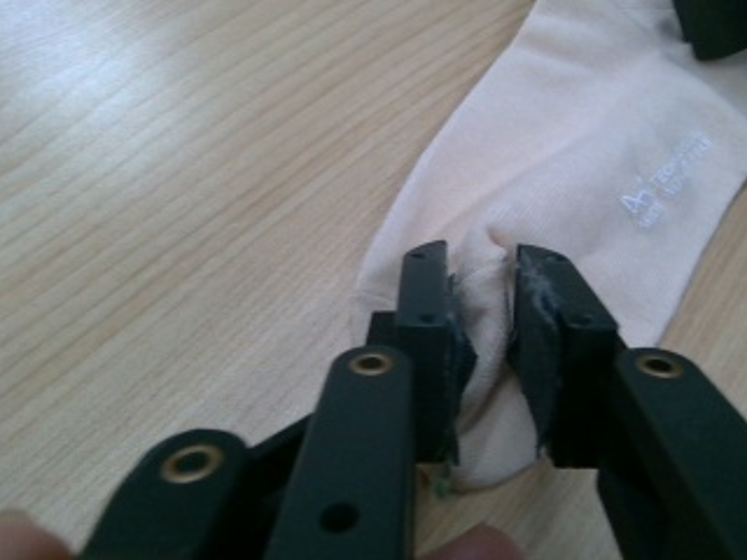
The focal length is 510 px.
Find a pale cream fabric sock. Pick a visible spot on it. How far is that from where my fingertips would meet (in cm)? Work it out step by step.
Where the fingertips would meet: pixel (477, 309), depth ≈ 11.2 cm
Pale cream fabric sock: pixel (594, 152), depth ≈ 12.0 cm
Ahead = object depth - fingertip depth = 12.0 - 11.2 = 0.8 cm
Right of the fingertips ≈ 2.8 cm
Down from the fingertips ≈ -3.7 cm
Straight-line distance = sqrt(ahead^2 + right^2 + down^2) = sqrt(0.8^2 + 2.8^2 + (-3.7)^2) = 4.7 cm
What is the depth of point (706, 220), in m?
0.126
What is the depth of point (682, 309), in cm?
11.3
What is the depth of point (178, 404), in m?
0.097
